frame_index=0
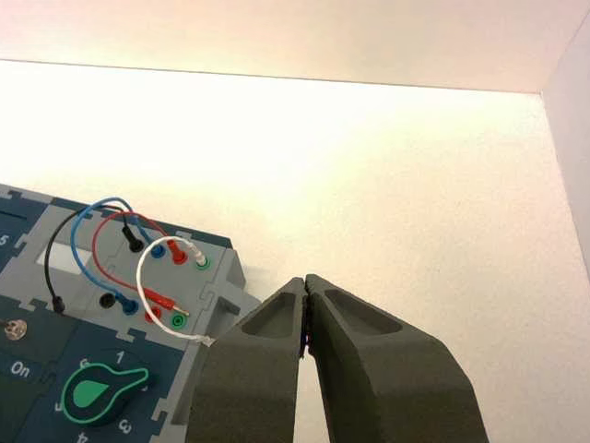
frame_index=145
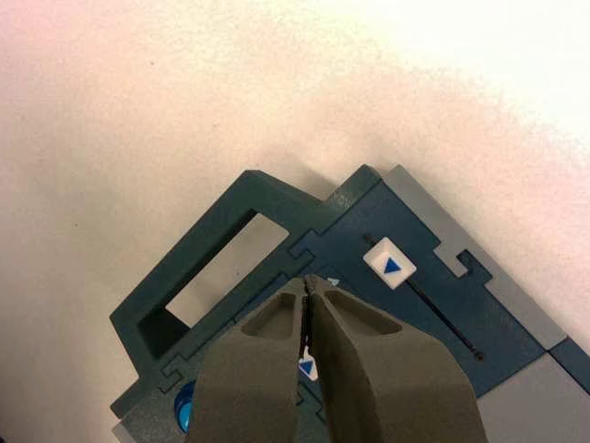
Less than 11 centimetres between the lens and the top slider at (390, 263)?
no
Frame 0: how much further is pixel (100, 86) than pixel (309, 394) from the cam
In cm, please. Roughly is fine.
25 centimetres
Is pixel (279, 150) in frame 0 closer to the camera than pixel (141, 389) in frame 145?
no
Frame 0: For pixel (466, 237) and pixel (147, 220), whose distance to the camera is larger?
pixel (466, 237)
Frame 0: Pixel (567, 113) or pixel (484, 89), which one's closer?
pixel (567, 113)
